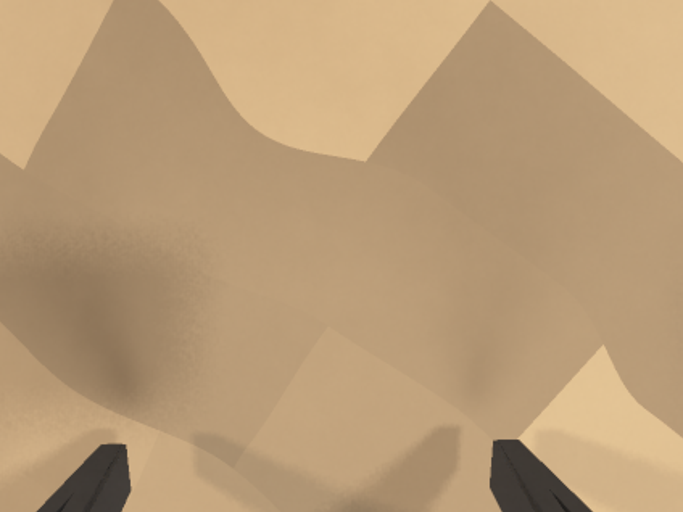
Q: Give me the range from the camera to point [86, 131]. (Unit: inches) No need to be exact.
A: About 4 inches
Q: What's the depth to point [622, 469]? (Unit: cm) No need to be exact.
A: About 14 centimeters
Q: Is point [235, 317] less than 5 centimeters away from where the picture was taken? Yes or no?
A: No
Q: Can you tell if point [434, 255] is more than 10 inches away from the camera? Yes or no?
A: No
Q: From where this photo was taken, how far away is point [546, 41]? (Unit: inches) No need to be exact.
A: About 4 inches
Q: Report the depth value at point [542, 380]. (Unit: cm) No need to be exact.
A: About 13 centimeters
